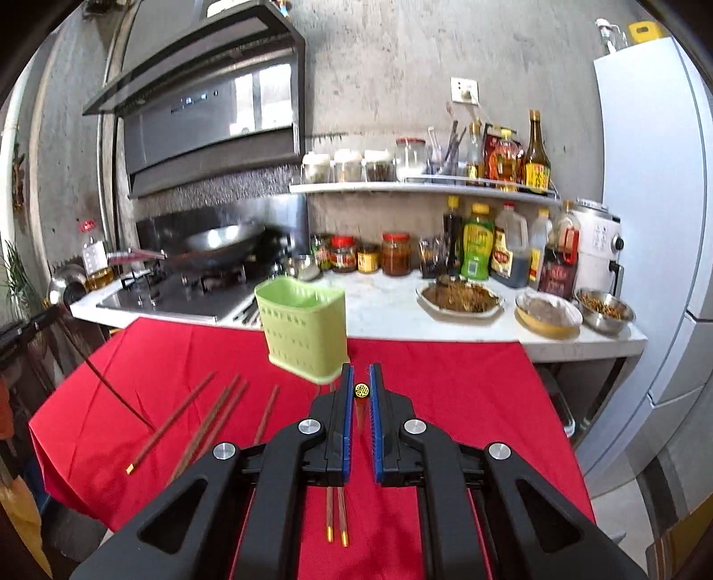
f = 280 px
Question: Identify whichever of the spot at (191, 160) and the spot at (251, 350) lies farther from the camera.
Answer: The spot at (191, 160)

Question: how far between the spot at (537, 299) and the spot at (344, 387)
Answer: 0.670 metres

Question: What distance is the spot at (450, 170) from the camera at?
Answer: 0.676 metres

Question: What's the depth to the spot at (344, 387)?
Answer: 0.097 metres

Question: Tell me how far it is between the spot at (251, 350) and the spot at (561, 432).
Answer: 0.561 metres

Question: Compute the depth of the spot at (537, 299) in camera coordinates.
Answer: 0.590 metres

